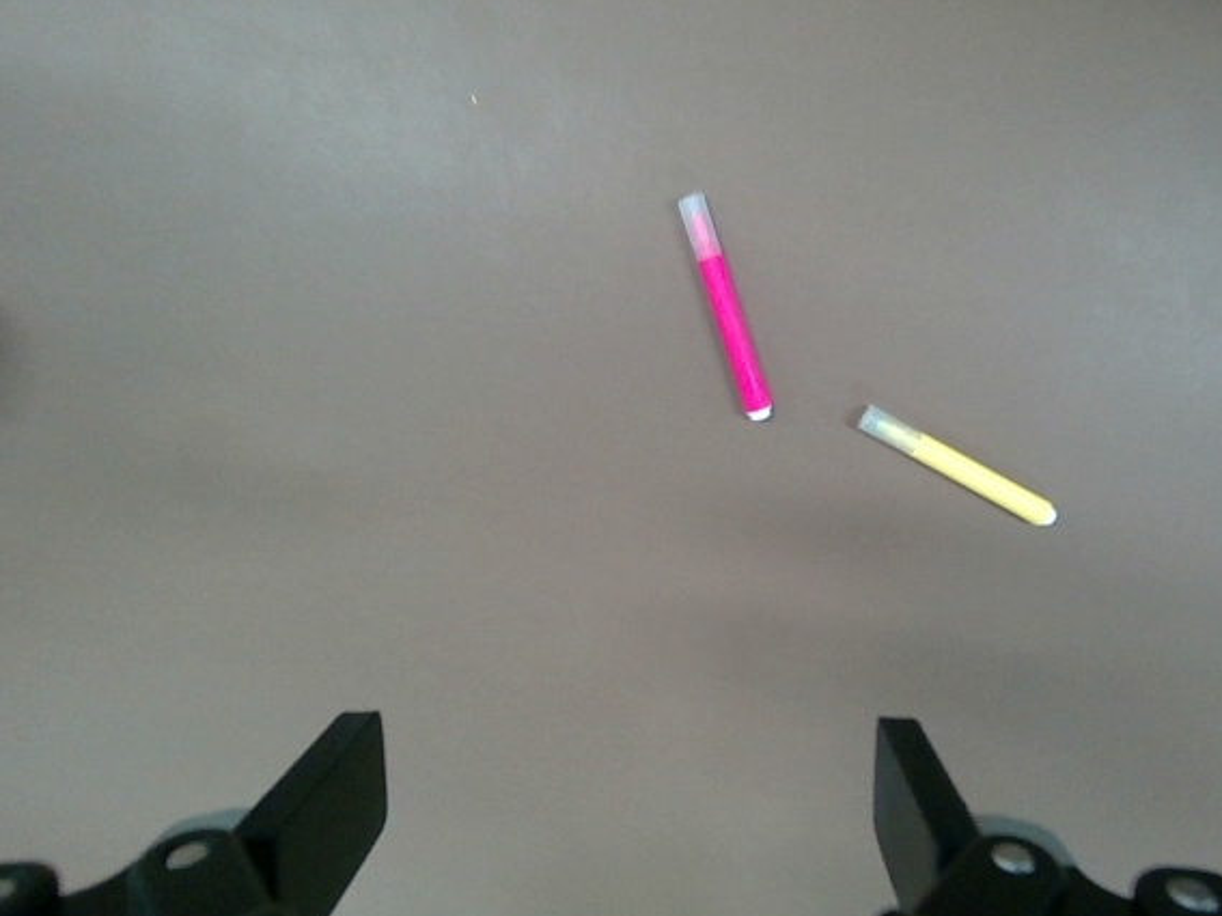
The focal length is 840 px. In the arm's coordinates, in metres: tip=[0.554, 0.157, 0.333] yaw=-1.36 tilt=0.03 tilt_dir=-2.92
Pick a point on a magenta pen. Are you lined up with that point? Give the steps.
Magenta pen: pixel (727, 309)
Going straight down, the gripper lands at: (671, 451)
Offset right in the picture ≈ 0.033 m
Offset up in the picture ≈ 0.083 m
Picture right, in the arm's axes = (cos(yaw), sin(yaw)) = (cos(-1.36), sin(-1.36)) = (0.209, -0.978)
Picture up, in the arm's axes = (-sin(yaw), cos(yaw)) = (0.978, 0.209)
Move = offset right · picture right + offset up · picture up = 0.033 · (0.209, -0.978) + 0.083 · (0.978, 0.209) = (0.088, -0.015) m
New position = tip + move = (0.554, 0.157) + (0.088, -0.015) = (0.642, 0.142) m
Length of the move = √(0.088² + (-0.015)²) = 0.089 m
Lined up (within 0.02 m)? 0.089 ≥ 0.02, so no
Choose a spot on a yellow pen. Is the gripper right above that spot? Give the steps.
Yellow pen: pixel (960, 468)
Going straight down, the gripper lands at: (671, 451)
Offset right in the picture ≈ 0.172 m
Offset up in the picture ≈ -0.012 m
Picture right, in the arm's axes = (cos(yaw), sin(yaw)) = (cos(-1.36), sin(-1.36)) = (0.209, -0.978)
Picture up, in the arm's axes = (-sin(yaw), cos(yaw)) = (0.978, 0.209)
Move = offset right · picture right + offset up · picture up = 0.172 · (0.209, -0.978) + (-0.012) · (0.978, 0.209) = (0.024, -0.171) m
New position = tip + move = (0.554, 0.157) + (0.024, -0.171) = (0.578, -0.014) m
Length of the move = √(0.024² + (-0.171)²) = 0.173 m
Lined up (within 0.02 m)? 0.173 ≥ 0.02, so no
